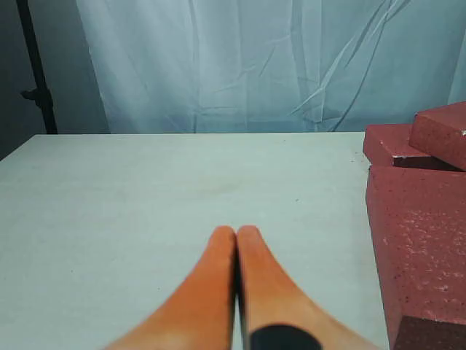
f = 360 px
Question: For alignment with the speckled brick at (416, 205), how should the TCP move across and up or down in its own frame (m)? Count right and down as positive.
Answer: (0.195, 0.110)

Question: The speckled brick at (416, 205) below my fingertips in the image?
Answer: no

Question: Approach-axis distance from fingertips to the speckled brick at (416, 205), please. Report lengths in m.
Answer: 0.242

